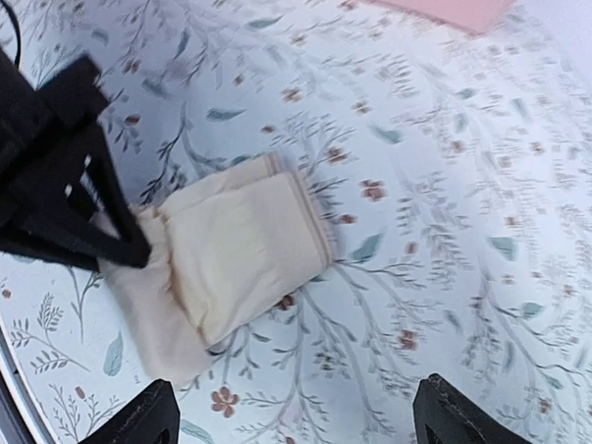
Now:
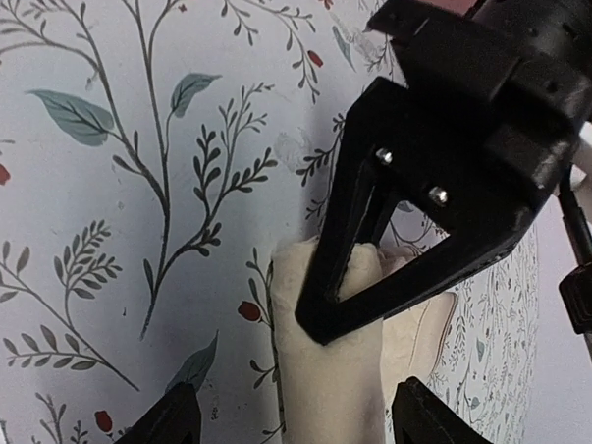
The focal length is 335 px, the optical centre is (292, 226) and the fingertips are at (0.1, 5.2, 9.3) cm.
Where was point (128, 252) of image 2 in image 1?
[63, 302]
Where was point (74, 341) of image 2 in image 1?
[55, 353]
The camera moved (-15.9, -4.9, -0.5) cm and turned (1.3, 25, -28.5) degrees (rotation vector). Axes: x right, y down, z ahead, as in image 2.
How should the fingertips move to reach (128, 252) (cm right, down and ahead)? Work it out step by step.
Match in image 1: (63, 302)
Lens distortion: too large to triangulate
Estimated depth ≈ 10.1 cm
Right of the camera ≈ -5.4 cm
Down from the camera ≈ 0.9 cm
From the fingertips = (right, down, depth) - fingertips = (-5.4, 0.9, 10.1) - (0.1, 5.2, 9.3) = (-5.5, -4.3, 0.8) cm
Would the fingertips close on that exact spot? no
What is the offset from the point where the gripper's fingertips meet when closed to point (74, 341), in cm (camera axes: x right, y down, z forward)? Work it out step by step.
Match in image 1: (55, 353)
Lens distortion: too large to triangulate
Estimated depth ≈ 8.6 cm
Right of the camera ≈ -6.9 cm
Down from the camera ≈ 3.6 cm
From the fingertips = (right, down, depth) - fingertips = (-6.9, 3.6, 8.6) - (0.1, 5.2, 9.3) = (-7.0, -1.6, -0.7) cm
Would the fingertips close on that exact spot? no
